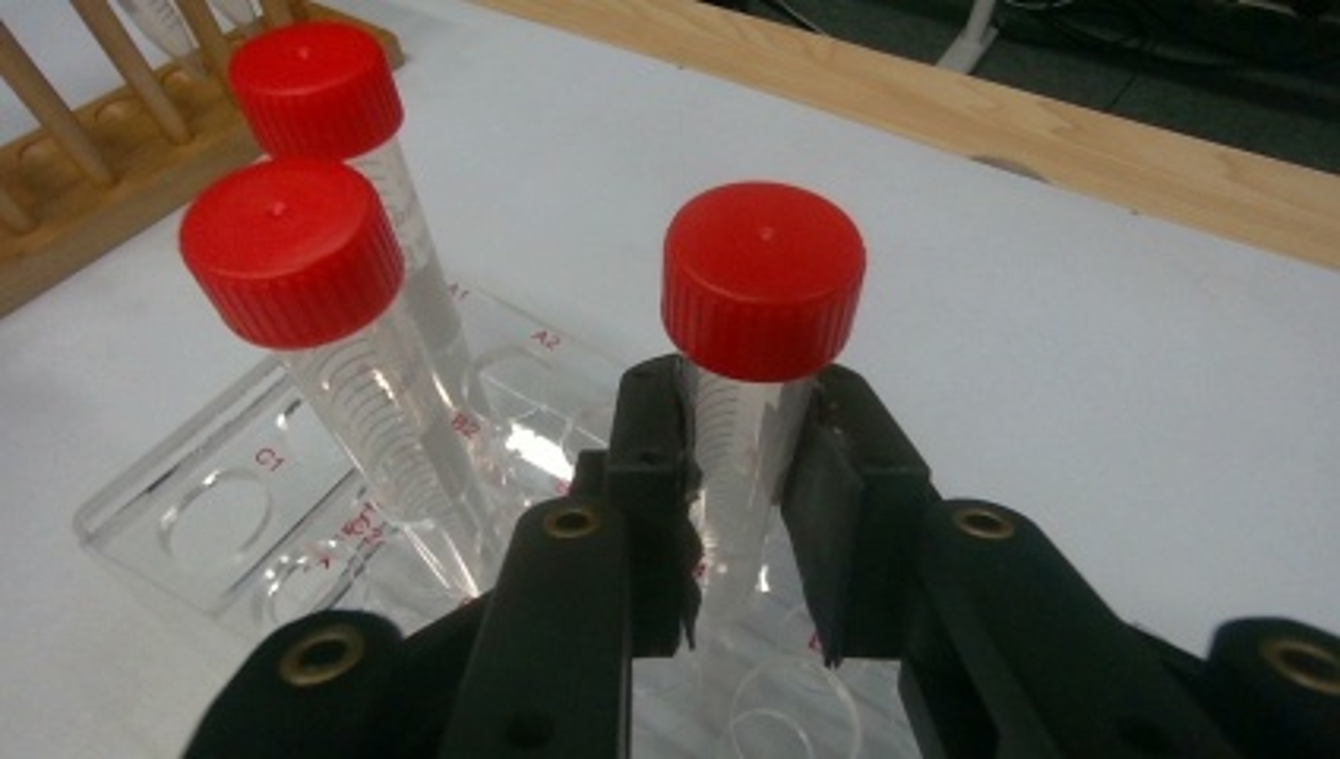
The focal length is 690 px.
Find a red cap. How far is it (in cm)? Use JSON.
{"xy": [766, 251], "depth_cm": 5.8}
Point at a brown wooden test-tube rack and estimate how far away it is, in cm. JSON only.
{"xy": [124, 156], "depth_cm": 25.9}
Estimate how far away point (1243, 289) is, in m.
0.235
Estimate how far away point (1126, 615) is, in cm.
17.2
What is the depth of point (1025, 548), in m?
0.067
